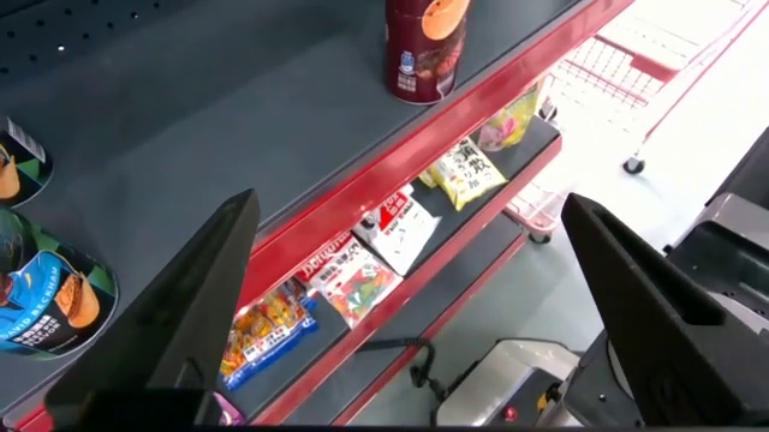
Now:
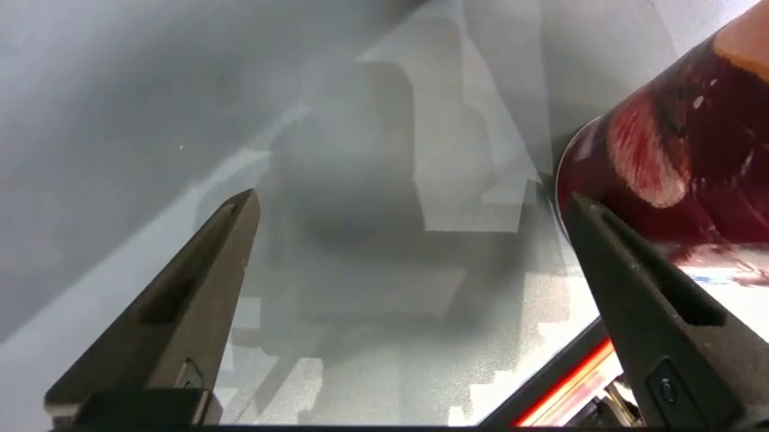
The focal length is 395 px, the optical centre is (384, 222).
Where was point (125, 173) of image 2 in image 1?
[228, 70]
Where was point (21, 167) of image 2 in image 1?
[181, 70]
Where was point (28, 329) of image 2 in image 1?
[178, 119]
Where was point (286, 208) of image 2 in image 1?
[296, 77]
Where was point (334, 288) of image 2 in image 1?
[316, 98]
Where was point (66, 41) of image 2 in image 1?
[206, 33]
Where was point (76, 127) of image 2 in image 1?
[207, 57]
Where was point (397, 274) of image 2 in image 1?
[341, 93]
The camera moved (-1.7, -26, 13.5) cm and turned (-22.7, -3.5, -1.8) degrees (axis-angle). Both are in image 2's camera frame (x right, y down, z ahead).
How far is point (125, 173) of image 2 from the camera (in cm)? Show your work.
In image 1: (228, 70)
Lens distortion: small
With the camera's turn undone = (228, 70) rotated by (22.7, 3.5, 1.8) degrees = (224, -155)
Parallax in y = -155 − 173 = -328 px
Pixels from centre = -155 − 222 = -377 px
Depth = (focal length × move down − pixels from centre × move ahead) ÷ parallax = (395 × (-26) − (-377) × 13.5) ÷ (-328) = (-10270 − (-5089.5)) ÷ (-328) = -5180.5 ÷ (-328) = 15.8 cm
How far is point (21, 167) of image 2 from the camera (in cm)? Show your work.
In image 1: (181, 70)
Lens distortion: small
With the camera's turn undone = (181, 70) rotated by (22.7, 3.5, 1.8) degrees = (167, -154)
Parallax in y = -154 − 167 = -321 px
Pixels from centre = -154 − 222 = -376 px
Depth = (focal length × move down − pixels from centre × move ahead) ÷ parallax = (395 × (-26) − (-376) × 13.5) ÷ (-321) = (-10270 − (-5076)) ÷ (-321) = -5194 ÷ (-321) = 16.2 cm
